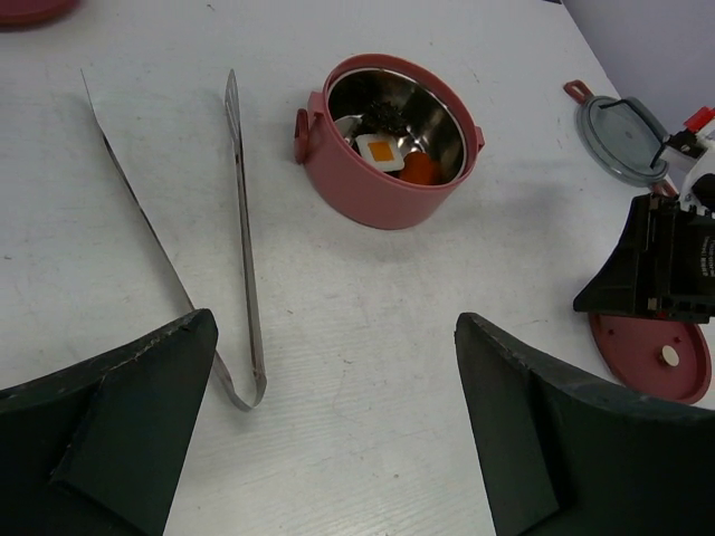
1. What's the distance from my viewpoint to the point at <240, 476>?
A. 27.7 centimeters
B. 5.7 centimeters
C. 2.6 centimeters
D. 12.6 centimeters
A. 27.7 centimeters
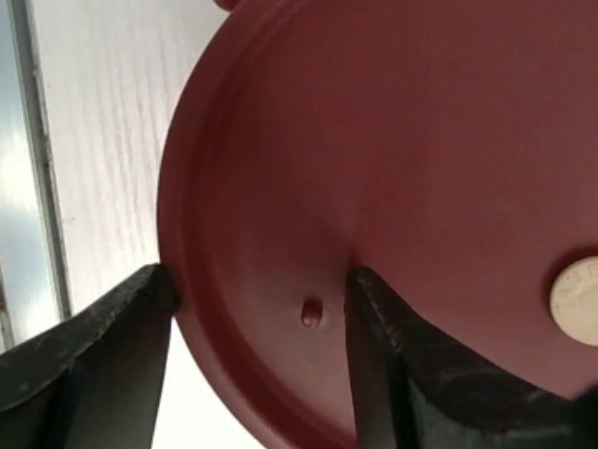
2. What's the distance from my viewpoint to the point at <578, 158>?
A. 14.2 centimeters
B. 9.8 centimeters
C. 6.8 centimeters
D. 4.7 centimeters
A. 14.2 centimeters
